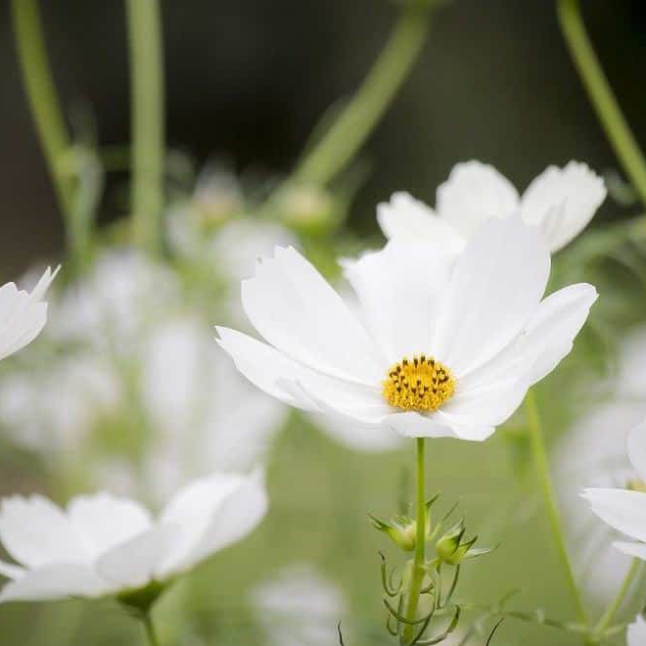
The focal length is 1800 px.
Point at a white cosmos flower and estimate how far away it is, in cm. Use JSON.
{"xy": [413, 333], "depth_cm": 37.1}
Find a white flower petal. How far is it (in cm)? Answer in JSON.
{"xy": [491, 296], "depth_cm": 35.7}
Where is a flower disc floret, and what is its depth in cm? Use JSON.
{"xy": [419, 385], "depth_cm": 36.0}
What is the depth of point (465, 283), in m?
0.36
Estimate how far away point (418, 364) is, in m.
0.36
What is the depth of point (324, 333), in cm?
36.3
